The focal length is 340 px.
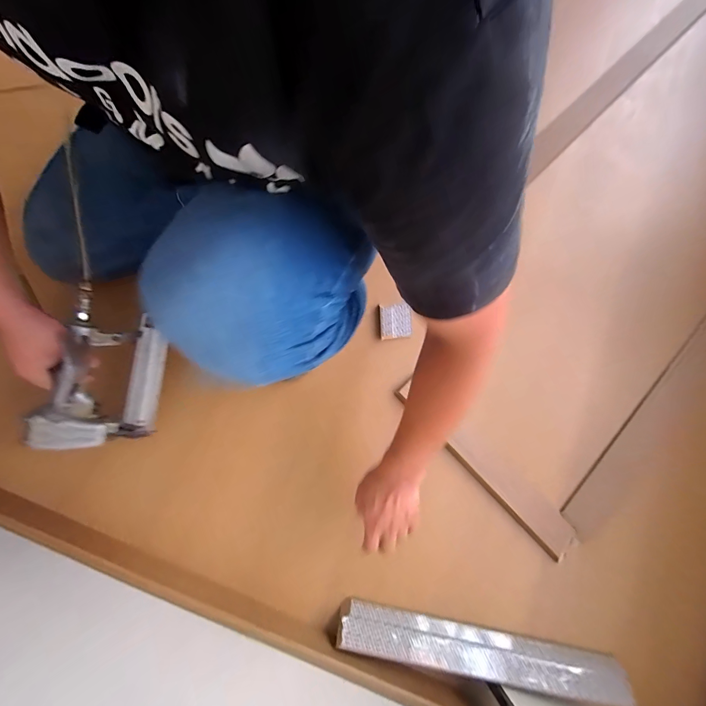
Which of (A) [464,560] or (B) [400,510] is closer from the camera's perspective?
(B) [400,510]

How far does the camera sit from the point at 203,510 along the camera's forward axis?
0.574 meters

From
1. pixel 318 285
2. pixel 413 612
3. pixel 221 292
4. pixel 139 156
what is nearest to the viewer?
pixel 221 292

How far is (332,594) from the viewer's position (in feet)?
1.976

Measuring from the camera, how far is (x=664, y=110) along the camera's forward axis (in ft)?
3.118

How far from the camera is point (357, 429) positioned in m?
0.672

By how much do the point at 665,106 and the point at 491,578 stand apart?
131.5cm

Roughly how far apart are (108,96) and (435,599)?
2.733 feet

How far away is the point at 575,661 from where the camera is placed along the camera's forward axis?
61.0 centimetres

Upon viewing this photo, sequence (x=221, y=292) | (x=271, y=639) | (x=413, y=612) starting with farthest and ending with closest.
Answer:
1. (x=413, y=612)
2. (x=271, y=639)
3. (x=221, y=292)

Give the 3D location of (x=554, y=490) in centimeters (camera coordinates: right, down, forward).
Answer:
(40.8, 27.8, 68.2)

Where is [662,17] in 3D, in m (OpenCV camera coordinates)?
(0.979, -1.062, 1.066)

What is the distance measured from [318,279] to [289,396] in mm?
442

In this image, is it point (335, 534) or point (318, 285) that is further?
point (335, 534)

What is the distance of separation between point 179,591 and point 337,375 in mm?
442

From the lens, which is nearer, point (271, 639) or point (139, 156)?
point (139, 156)

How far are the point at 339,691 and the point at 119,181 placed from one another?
0.856 m

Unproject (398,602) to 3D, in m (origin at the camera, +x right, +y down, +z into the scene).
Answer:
(0.085, 0.464, 0.627)

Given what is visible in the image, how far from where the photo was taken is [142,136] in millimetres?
288

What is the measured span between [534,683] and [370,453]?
0.467 meters

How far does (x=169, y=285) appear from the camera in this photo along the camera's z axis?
0.225 metres

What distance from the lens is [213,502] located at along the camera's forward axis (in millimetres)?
578

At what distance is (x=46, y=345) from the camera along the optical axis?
471 millimetres
